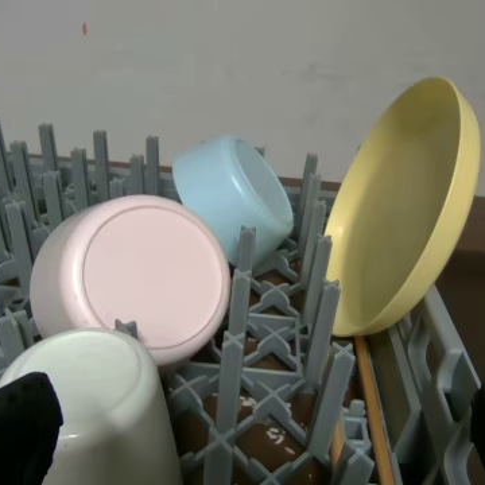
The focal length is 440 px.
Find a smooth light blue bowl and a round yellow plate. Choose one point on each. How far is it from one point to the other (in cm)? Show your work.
Smooth light blue bowl: at (228, 183), depth ≈ 32.5 cm
Round yellow plate: at (407, 187), depth ≈ 31.2 cm
Offset in the image plane ≈ 12.9 cm
Depth offset = 32.5 - 31.2 = 1.3 cm
Total distance = √(offset in the image plane² + depth offset²) = √(12.9² + 1.3²) = 13.0 cm
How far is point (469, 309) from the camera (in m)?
0.402
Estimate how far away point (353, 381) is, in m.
0.301
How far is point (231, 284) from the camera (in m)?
0.275
